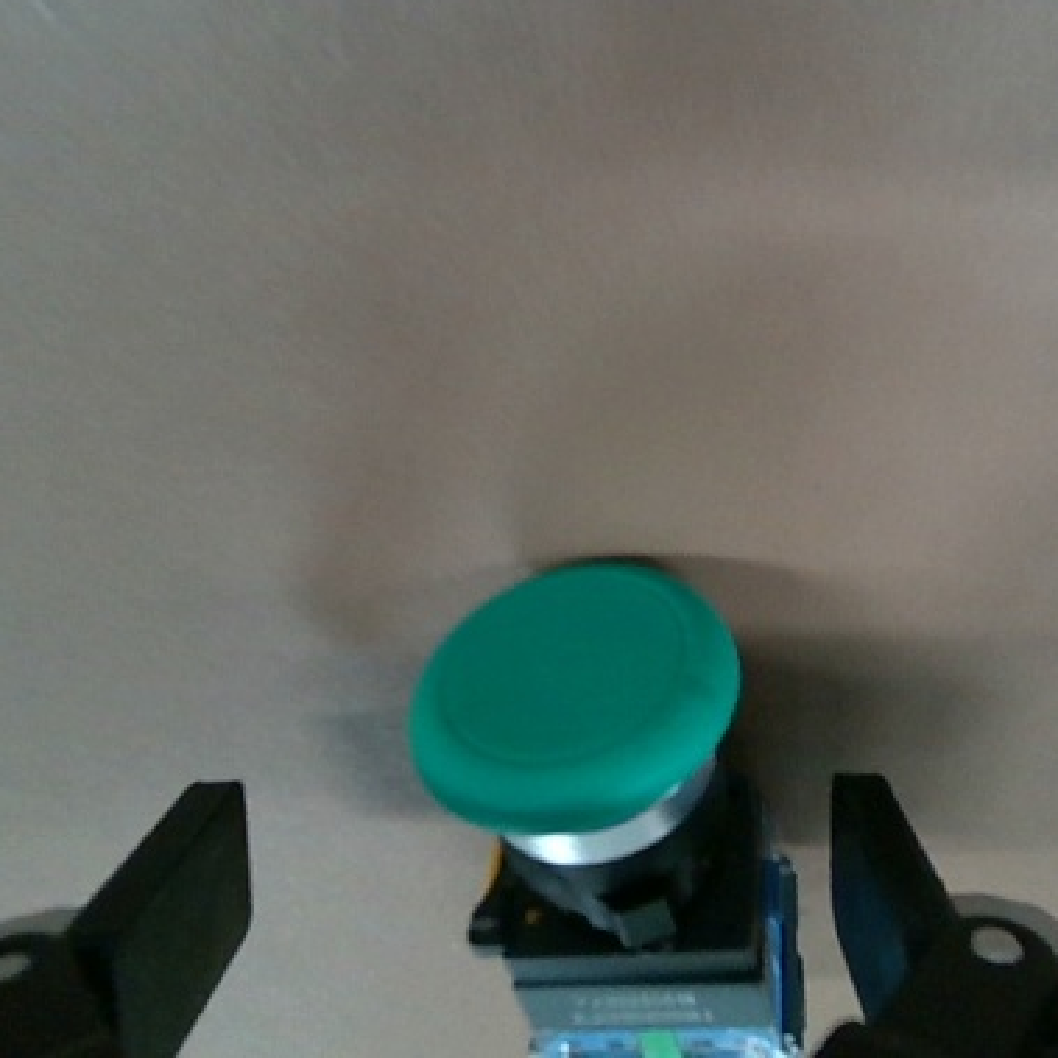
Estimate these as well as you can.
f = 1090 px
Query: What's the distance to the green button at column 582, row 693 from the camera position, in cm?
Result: 11.9 cm, roughly.
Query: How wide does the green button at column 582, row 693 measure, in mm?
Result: About 37 mm.
